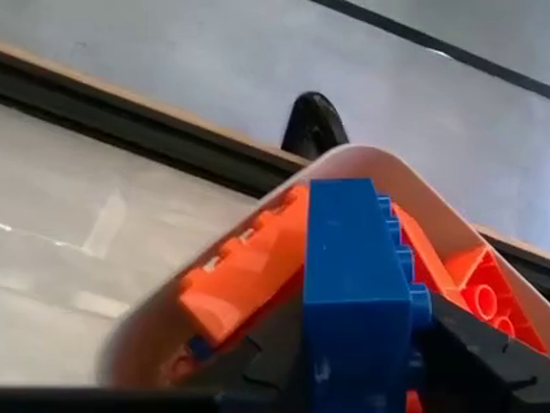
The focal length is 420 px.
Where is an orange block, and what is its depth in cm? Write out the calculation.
Pixel: (227, 290)
Endpoints: (232, 239), (278, 290)
Size in pixels = sqrt((278 - 232)^2 + (290 - 239)^2) = 69 px
Physical size ≈ 2.3 cm
Depth = focal length * physical size / size in pixels = 420 * 2.3 / 69 = 14.0 cm
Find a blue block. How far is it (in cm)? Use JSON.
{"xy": [366, 305], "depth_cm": 7.8}
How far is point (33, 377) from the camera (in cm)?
18.6
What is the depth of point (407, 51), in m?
1.552
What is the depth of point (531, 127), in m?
1.574
